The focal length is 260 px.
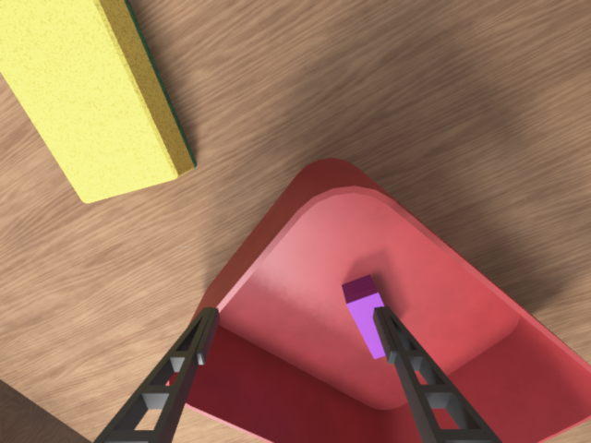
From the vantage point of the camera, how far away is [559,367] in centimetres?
21.4

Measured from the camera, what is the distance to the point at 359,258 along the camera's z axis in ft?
0.741

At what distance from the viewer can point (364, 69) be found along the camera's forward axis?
6.73 inches

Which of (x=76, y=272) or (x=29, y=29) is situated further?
(x=76, y=272)

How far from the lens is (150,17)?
16.0cm

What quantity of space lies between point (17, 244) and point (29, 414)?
337 millimetres

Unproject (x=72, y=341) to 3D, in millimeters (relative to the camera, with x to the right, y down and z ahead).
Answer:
(-237, 127, 271)

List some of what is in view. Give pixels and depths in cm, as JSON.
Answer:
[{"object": "block", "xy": [363, 309], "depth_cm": 21.5}, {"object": "bin", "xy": [318, 353], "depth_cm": 27.2}, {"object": "sponge", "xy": [93, 93], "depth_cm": 14.3}]

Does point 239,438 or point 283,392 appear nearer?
point 283,392

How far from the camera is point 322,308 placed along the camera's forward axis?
0.248 meters

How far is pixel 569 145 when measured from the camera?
0.622 feet

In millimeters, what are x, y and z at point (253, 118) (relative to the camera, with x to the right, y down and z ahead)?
(-30, -74, 183)

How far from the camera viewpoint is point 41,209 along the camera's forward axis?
0.212 m

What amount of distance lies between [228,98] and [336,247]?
14.3cm

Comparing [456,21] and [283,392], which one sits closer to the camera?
[456,21]

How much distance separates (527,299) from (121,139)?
0.363 m

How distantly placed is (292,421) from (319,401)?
4.7 centimetres

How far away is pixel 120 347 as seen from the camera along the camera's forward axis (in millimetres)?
274
